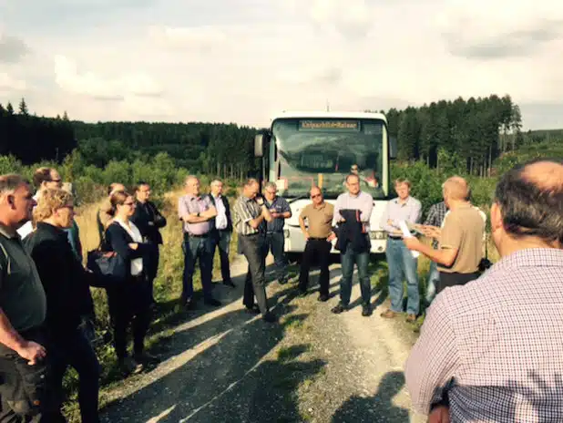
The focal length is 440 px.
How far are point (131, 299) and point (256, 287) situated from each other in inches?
86.9

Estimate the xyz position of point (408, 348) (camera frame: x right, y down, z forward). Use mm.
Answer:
(1584, 1709, 5477)

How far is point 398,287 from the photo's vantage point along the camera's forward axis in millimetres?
6586

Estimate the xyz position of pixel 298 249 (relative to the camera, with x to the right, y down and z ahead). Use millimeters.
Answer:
(346, 777, 9023)

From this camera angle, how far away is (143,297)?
182 inches

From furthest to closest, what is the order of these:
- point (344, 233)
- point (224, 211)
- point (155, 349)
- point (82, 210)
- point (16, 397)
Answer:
point (82, 210) > point (224, 211) > point (344, 233) > point (155, 349) > point (16, 397)

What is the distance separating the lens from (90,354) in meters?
3.37

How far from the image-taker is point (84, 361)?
3328 mm

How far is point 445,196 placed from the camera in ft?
15.4

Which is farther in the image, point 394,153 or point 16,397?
point 394,153

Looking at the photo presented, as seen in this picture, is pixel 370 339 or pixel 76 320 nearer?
pixel 76 320

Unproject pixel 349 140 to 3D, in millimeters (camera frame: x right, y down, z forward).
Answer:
(1485, -1544, 9609)

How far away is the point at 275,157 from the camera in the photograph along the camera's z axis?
952 centimetres

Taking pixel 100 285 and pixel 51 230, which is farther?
pixel 100 285

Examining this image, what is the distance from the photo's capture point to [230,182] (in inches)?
2120

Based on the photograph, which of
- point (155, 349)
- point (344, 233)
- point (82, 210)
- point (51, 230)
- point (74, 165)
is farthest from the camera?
point (74, 165)

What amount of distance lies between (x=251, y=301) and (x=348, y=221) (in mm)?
1937

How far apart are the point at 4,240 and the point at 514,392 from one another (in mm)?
2667

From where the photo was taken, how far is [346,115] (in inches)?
380

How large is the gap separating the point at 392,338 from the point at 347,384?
1461 millimetres

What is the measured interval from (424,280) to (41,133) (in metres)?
66.0

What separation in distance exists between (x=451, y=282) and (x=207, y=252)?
3.87 meters

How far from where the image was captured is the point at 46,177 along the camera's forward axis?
4891mm
